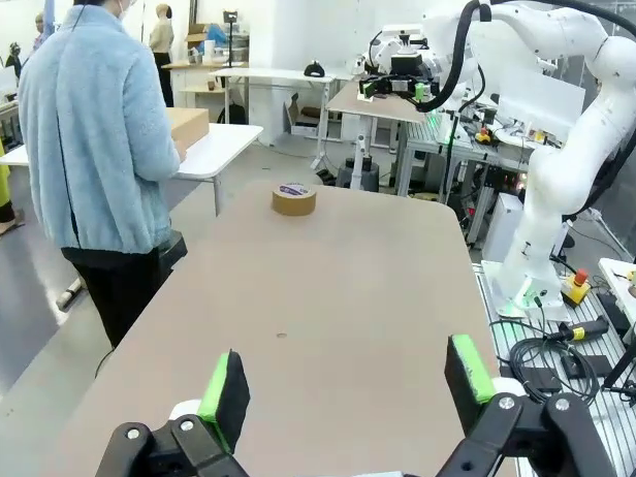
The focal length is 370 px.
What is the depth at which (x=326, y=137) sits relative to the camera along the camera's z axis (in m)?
4.23

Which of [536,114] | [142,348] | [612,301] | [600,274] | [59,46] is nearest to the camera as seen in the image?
[142,348]

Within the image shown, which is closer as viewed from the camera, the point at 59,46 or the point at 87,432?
the point at 87,432

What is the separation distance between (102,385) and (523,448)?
0.53m

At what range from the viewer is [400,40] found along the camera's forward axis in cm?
65.2

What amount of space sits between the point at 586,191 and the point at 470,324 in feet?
1.28

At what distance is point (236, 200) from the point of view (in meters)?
0.94

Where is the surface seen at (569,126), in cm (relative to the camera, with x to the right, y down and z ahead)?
(155.2, -69.9, 187.1)

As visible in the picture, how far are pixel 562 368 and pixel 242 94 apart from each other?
4.02m

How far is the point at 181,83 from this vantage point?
4162 mm

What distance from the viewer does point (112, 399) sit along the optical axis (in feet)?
1.40

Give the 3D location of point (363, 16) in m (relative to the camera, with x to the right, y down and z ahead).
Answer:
(0.644, -3.126, 4.588)

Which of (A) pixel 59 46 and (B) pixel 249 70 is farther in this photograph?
(B) pixel 249 70

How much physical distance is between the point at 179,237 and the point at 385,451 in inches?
57.45

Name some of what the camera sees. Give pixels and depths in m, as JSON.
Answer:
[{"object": "tan table", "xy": [330, 303], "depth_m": 0.644}, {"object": "cardboard box", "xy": [187, 125], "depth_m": 1.251}, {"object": "tape roll", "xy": [294, 198], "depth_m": 0.862}]

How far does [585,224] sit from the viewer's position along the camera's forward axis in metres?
3.23

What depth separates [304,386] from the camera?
49.0 centimetres

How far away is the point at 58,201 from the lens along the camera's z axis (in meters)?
0.72
